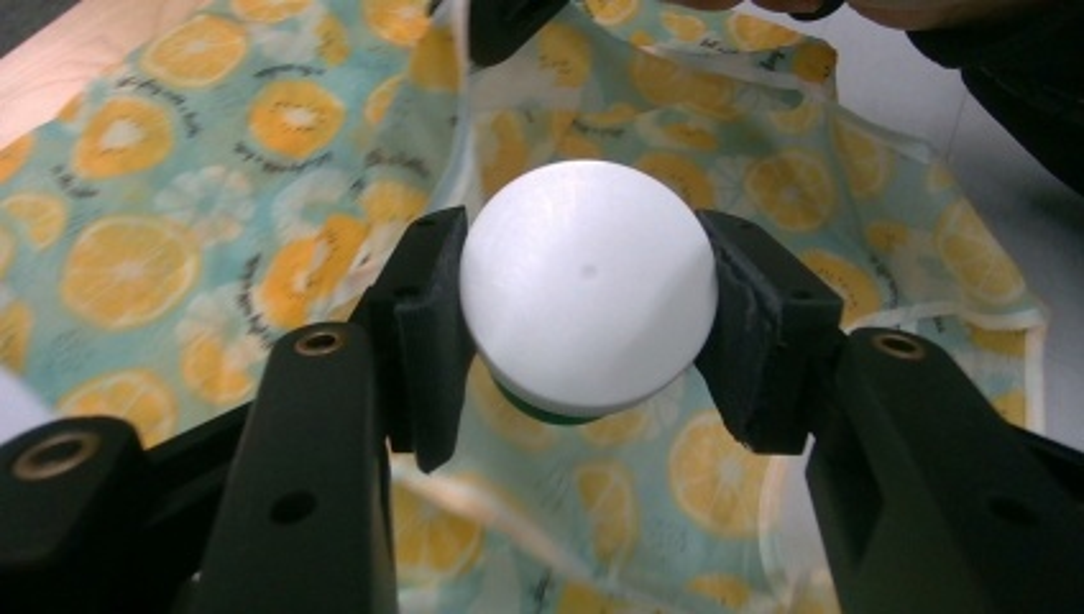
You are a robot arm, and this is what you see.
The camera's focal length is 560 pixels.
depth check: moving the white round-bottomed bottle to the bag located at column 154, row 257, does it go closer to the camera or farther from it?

farther

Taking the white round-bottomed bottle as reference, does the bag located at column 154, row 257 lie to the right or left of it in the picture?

left

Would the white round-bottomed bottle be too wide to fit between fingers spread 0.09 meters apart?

No

